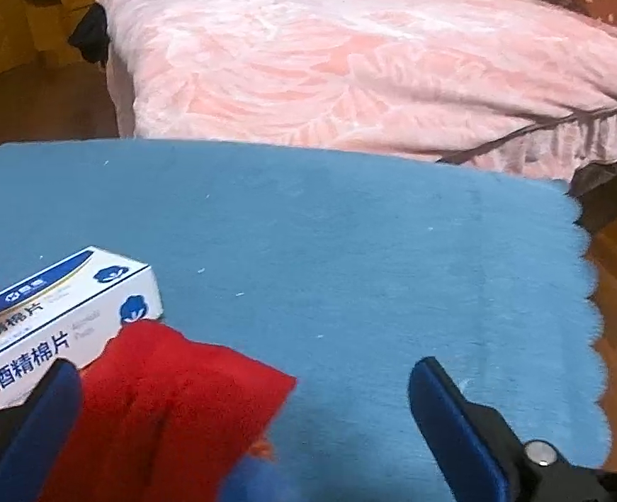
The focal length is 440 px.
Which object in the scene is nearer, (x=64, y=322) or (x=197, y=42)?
(x=64, y=322)

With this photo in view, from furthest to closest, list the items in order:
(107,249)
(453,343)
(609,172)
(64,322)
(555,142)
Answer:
(609,172) → (555,142) → (107,249) → (453,343) → (64,322)

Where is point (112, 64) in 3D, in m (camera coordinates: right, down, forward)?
(-0.673, -0.666, 1.318)

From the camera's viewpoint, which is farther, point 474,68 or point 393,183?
point 474,68

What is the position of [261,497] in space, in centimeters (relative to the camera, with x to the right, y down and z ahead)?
(-1.2, 7.8, 12.1)

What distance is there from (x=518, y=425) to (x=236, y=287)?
0.167 m

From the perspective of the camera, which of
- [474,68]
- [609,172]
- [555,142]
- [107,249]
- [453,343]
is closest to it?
[453,343]

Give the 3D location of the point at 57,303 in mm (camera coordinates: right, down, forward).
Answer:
(-111, 24, 170)

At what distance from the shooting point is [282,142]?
17.96 inches

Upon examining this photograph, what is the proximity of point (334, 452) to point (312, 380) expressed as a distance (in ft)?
0.123

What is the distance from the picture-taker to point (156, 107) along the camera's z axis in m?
0.456

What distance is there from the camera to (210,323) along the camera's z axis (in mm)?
222

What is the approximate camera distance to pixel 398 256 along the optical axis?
0.849ft

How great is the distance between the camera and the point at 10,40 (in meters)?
2.434

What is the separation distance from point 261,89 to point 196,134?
0.106 m

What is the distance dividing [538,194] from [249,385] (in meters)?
0.275

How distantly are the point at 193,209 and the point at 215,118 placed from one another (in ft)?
0.602

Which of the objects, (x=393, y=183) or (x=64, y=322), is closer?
(x=64, y=322)

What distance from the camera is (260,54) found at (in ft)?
1.650

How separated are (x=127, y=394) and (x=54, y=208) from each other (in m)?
0.242

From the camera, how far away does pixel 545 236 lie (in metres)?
0.271

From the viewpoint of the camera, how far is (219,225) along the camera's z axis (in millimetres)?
283

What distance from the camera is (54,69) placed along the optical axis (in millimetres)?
2383
